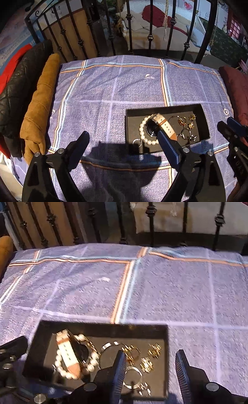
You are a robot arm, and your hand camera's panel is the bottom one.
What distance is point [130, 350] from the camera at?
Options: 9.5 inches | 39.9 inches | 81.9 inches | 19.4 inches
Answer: 9.5 inches
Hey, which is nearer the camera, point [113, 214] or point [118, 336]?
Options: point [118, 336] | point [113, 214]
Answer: point [118, 336]
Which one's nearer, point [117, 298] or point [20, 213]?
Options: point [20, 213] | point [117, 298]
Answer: point [117, 298]
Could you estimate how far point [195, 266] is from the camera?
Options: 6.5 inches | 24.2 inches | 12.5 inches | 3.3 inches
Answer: 12.5 inches
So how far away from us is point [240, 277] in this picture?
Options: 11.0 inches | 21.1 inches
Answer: 11.0 inches
